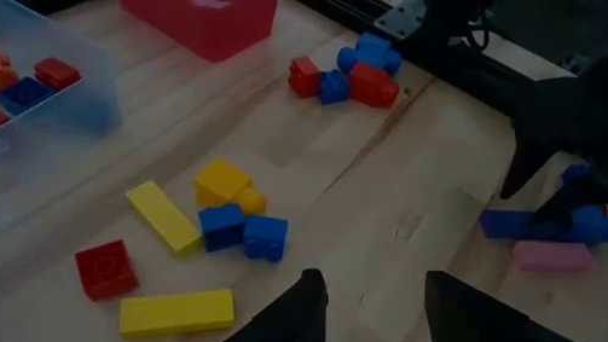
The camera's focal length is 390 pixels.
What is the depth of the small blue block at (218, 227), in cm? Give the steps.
Physical size ≈ 3.1 cm
Edge pixels: (202, 231), (244, 222)
Size in the image = √((244 - 202)² + (231 - 222)²) = 43 px
Distance from the camera = focal length × physical size / size in the image = 390 × 3.1 / 43 = 28.1 cm
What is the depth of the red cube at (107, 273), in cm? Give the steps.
Physical size ≈ 3.6 cm
Edge pixels: (99, 247), (114, 295)
Size in the image = √((114 - 99)² + (295 - 247)²) = 50 px
Distance from the camera = focal length × physical size / size in the image = 390 × 3.6 / 50 = 28.1 cm
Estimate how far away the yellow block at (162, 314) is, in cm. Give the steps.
Physical size ≈ 7.3 cm
Edge pixels: (120, 319), (232, 308)
Size in the image = √((232 - 120)² + (319 - 308)²) = 113 px
Distance from the camera = focal length × physical size / size in the image = 390 × 7.3 / 113 = 25.2 cm
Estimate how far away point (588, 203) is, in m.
0.33
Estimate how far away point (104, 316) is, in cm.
27.5
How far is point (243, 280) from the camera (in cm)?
31.0
